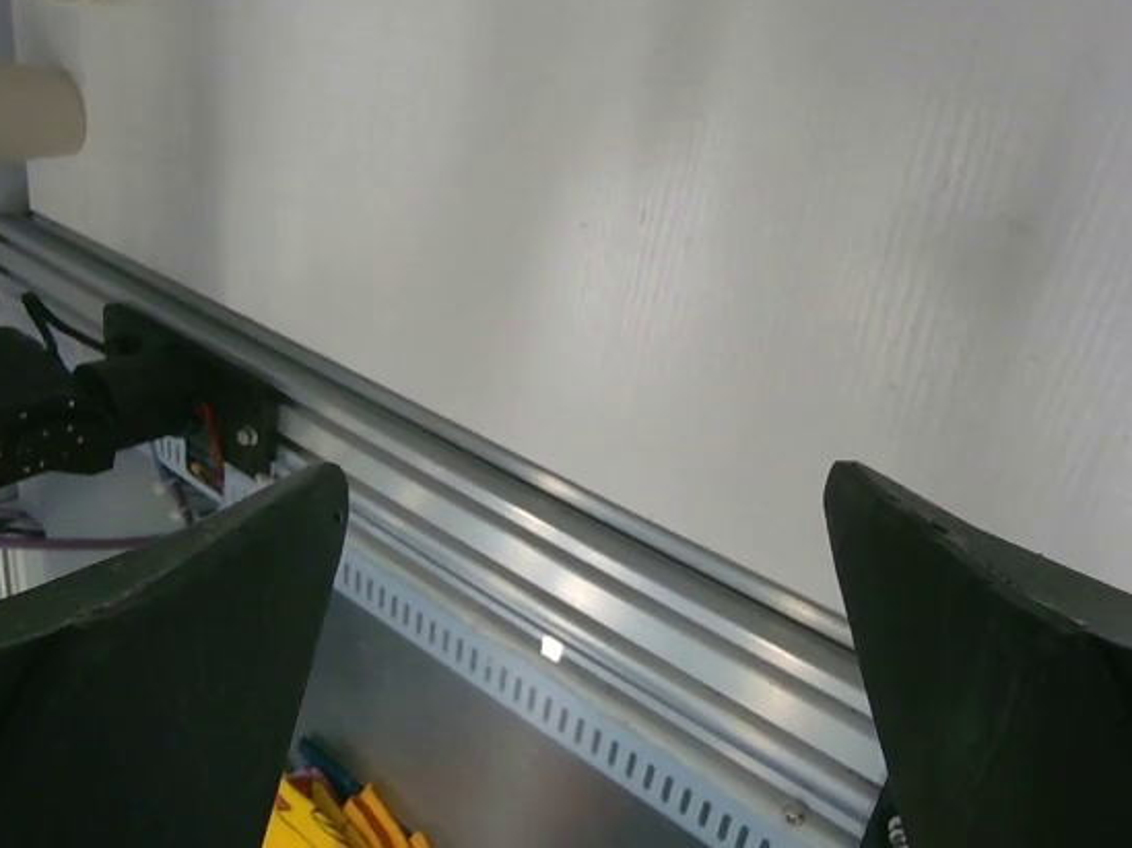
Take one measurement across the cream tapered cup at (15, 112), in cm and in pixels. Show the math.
Real size ≈ 6.5 cm
Opposite edges: (15, 64), (15, 161)
Size in the image = 161 - 64 = 97 px
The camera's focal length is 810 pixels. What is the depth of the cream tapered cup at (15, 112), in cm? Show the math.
Depth = focal length · real size / size in the image = 810 · 6.5 / 97 = 54.3 cm
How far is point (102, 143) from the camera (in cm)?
57.6
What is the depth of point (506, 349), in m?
0.404
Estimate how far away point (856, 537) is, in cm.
13.2
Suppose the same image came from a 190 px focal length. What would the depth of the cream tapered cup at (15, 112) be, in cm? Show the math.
Depth = focal length · real size / size in the image = 190 · 6.5 / 97 = 12.7 cm
